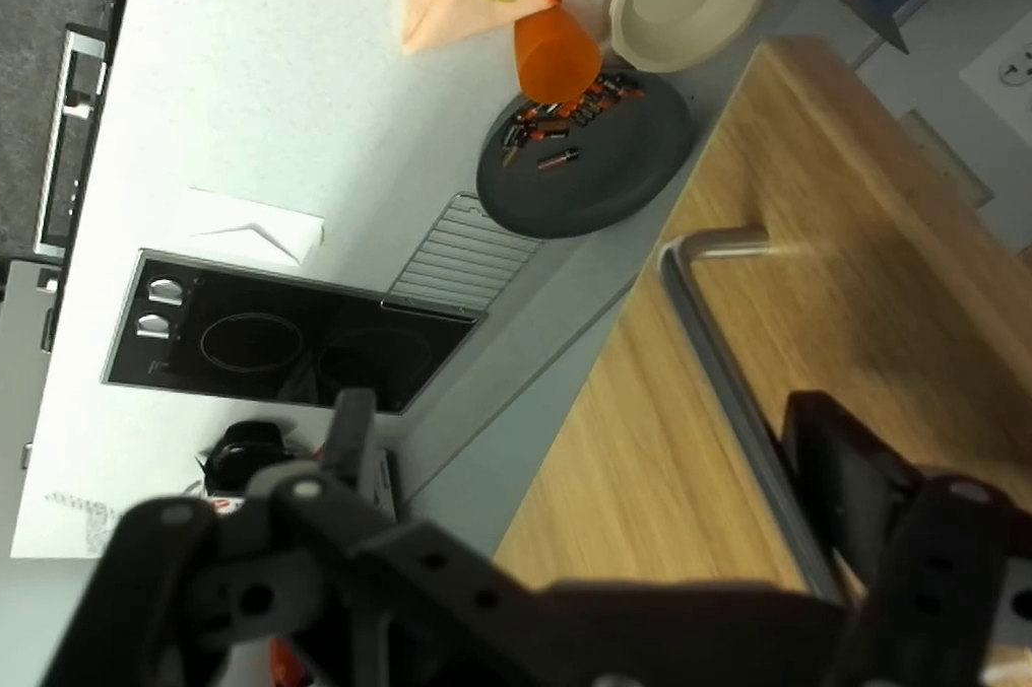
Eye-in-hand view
**Is the sign of range_to(the metal handle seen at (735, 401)) minus range_to(the orange cup) negative or positive?**
negative

**Should someone behind the camera, looking the same way, grab the metal handle with their right or left hand if they want to reach across their body?**
left

**Assuming they are the same real size, which would fill more of this camera's frame, the metal handle or the orange cup?**
the metal handle

